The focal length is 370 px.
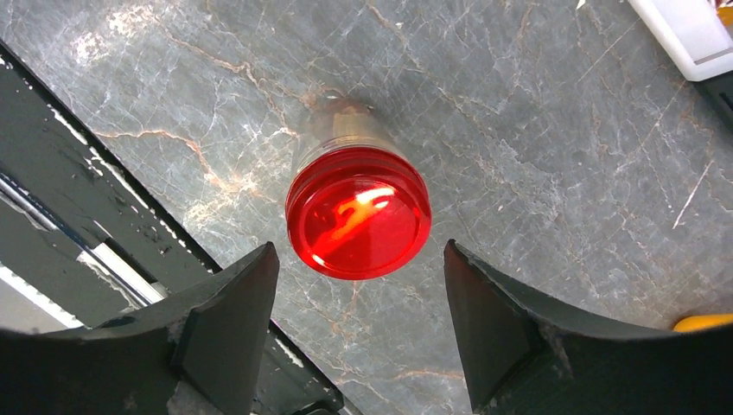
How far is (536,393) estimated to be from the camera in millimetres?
71

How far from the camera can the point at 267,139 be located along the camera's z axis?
0.871 ft

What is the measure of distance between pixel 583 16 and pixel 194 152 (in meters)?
0.289

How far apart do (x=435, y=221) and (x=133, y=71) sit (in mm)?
242

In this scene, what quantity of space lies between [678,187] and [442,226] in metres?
0.221

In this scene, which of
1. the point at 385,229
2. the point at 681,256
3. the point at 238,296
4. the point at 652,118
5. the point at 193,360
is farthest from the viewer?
the point at 681,256

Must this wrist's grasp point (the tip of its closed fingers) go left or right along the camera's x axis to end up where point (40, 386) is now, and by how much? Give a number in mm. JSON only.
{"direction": "left", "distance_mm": 37}

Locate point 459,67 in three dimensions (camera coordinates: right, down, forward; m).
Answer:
(0.067, -0.099, 0.262)

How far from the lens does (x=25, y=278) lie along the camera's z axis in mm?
281

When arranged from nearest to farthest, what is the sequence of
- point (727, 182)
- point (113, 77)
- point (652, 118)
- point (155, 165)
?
point (113, 77), point (155, 165), point (652, 118), point (727, 182)

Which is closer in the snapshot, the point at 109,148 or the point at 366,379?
the point at 109,148

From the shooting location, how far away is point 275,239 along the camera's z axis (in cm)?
30.1

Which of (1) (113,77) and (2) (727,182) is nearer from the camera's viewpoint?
(1) (113,77)

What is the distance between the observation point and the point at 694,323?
401mm

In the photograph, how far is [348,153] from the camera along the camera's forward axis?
0.490 ft

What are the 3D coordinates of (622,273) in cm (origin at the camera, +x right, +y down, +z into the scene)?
(26.0, 6.5, 37.3)

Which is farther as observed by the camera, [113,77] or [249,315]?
[113,77]

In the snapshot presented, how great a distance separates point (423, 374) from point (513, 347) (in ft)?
1.143

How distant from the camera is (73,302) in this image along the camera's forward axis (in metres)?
0.296

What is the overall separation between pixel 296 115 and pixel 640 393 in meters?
0.245

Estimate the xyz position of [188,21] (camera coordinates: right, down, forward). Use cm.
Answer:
(-10.8, -11.5, 22.7)

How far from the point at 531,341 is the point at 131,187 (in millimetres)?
282

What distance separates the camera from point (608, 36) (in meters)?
0.267

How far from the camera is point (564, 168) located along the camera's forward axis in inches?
12.21

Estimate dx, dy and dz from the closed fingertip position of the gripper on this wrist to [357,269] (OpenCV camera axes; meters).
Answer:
(-0.002, 0.011, 0.019)

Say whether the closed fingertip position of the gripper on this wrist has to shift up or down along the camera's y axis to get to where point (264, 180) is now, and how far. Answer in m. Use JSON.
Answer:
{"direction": "up", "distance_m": 0.038}

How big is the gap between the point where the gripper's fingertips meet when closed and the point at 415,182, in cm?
3.6
